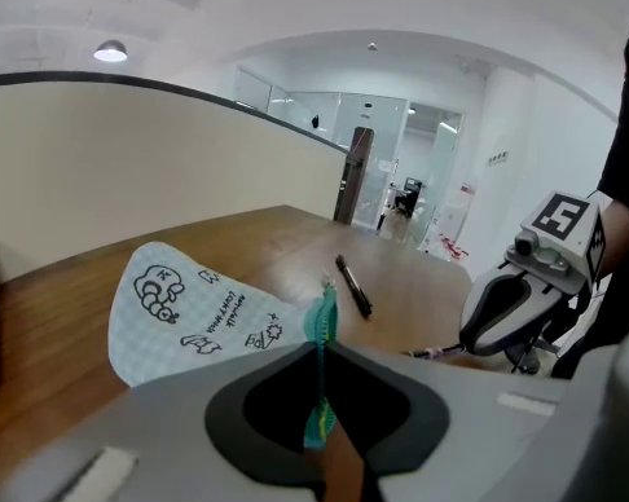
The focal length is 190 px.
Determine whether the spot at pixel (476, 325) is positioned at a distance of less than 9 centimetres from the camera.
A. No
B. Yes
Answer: A.
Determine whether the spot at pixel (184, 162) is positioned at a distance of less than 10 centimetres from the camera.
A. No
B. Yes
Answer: A.
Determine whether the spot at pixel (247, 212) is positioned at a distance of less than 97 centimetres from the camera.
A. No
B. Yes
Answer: B.
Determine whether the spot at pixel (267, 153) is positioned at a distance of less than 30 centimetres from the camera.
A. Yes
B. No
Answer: B.
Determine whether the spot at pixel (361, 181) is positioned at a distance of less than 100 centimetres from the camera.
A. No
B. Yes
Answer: A.
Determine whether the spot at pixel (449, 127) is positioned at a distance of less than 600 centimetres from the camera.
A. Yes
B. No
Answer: A.
